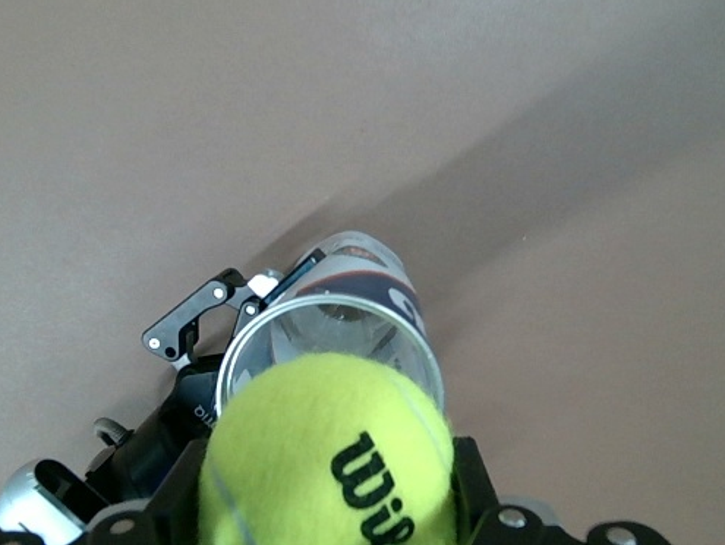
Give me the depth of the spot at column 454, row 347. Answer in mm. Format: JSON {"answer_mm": 407}
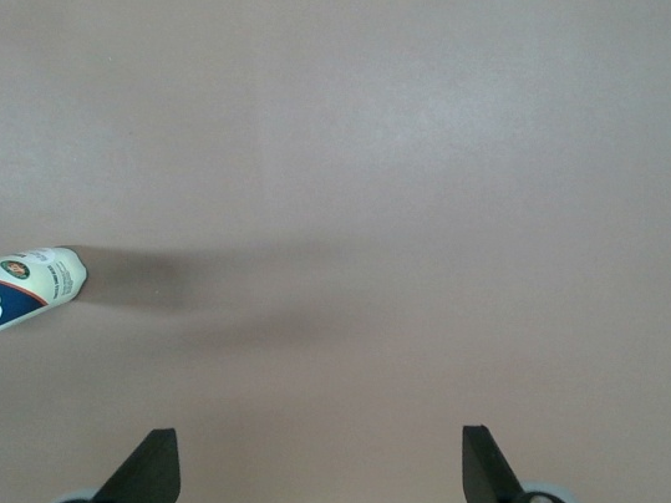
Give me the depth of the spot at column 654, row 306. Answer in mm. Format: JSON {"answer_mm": 609}
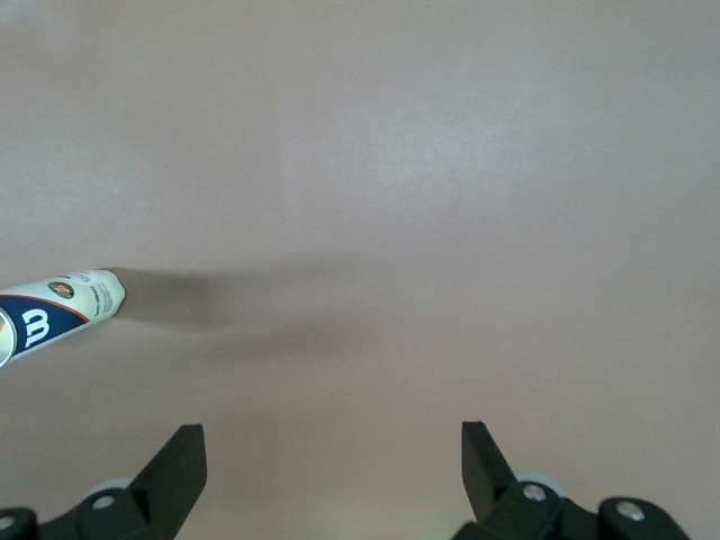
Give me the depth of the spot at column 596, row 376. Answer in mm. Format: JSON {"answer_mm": 639}
